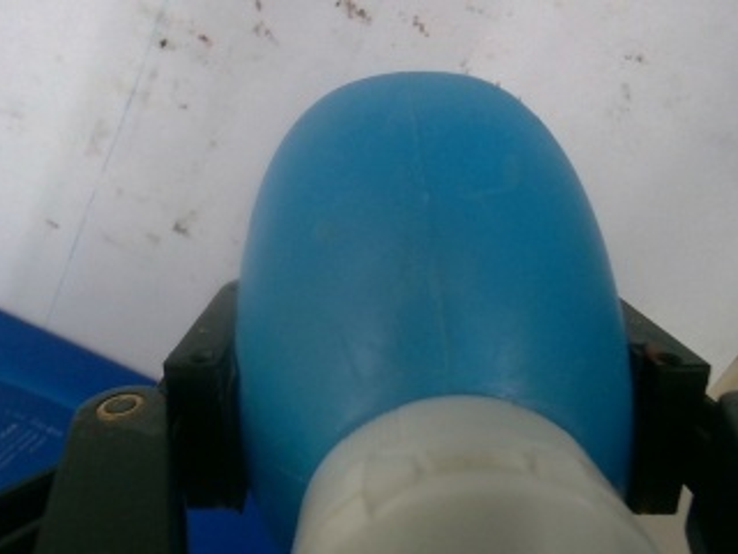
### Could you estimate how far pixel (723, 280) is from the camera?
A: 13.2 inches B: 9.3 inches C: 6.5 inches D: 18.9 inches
B

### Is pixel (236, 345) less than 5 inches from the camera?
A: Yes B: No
A

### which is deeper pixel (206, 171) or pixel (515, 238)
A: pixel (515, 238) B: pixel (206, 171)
B

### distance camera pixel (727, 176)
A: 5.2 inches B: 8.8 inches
B

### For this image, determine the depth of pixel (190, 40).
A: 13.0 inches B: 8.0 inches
B

